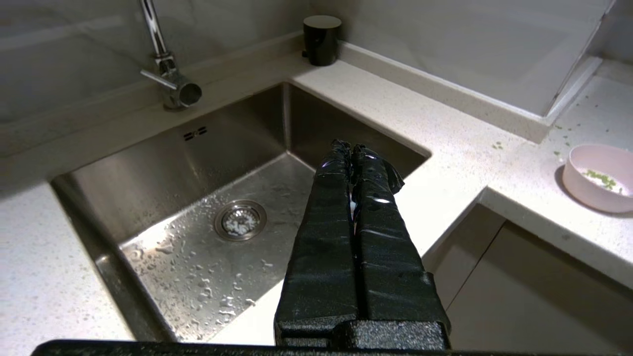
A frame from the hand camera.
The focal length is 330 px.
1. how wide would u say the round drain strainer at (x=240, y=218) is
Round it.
around 11 centimetres
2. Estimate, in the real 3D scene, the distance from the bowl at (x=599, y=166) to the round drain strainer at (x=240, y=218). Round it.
around 67 centimetres
